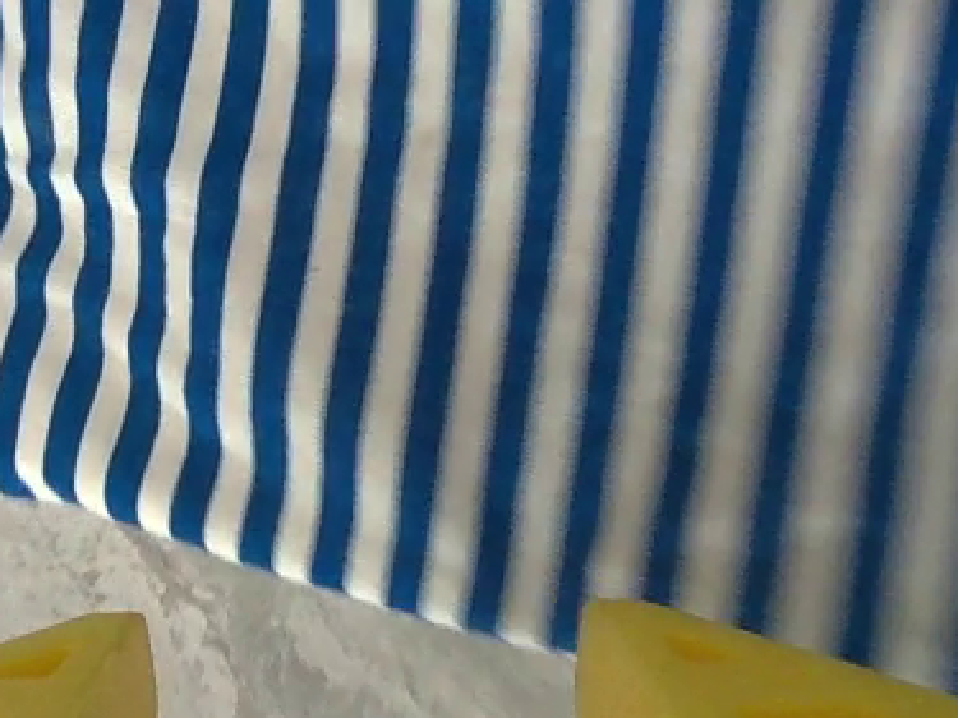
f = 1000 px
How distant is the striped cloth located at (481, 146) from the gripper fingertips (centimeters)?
5.6 centimetres
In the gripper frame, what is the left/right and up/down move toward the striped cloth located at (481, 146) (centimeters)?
1.3 centimetres right, then 3.7 centimetres up
